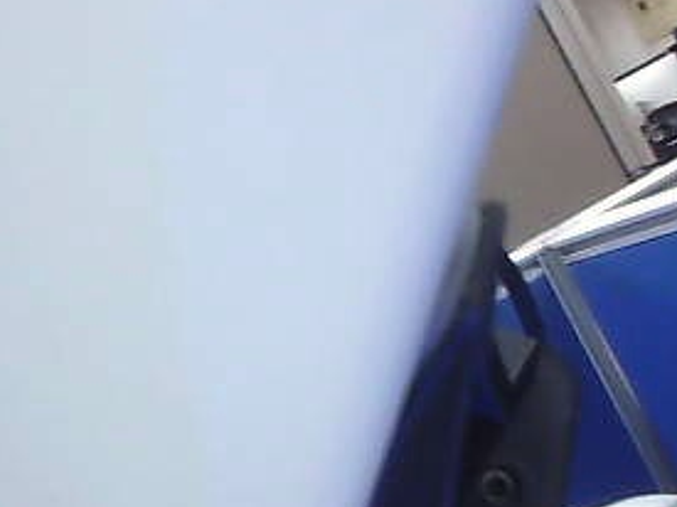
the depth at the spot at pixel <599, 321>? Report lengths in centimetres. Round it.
Estimated at 87 cm.

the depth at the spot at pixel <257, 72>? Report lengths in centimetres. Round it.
Estimated at 7 cm.

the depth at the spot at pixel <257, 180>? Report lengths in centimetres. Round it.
Estimated at 7 cm.

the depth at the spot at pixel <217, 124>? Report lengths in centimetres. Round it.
Estimated at 7 cm.

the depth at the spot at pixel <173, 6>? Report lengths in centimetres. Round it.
Estimated at 7 cm.

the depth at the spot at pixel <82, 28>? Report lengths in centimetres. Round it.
Estimated at 7 cm.

